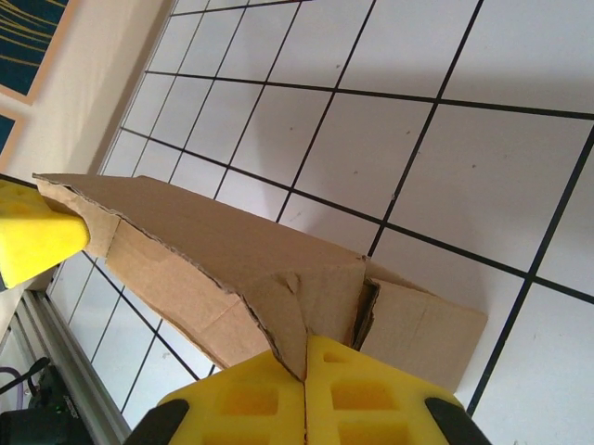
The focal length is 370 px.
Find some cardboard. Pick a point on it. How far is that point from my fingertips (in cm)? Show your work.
Where the fingertips would meet: at (304, 361), depth: about 9.3 cm
Cardboard: at (248, 285), depth: about 6.7 cm
Ahead = object depth - fingertip depth = 6.7 - 9.3 = -2.6 cm
Right of the fingertips: about -1.1 cm
Down from the fingertips: about -2.4 cm
Distance = sqrt(ahead^2 + right^2 + down^2) = sqrt((-2.6)^2 + (-1.1)^2 + (-2.4)^2) = 3.7 cm
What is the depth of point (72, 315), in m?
0.532
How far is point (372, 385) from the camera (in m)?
0.069
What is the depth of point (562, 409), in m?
0.187
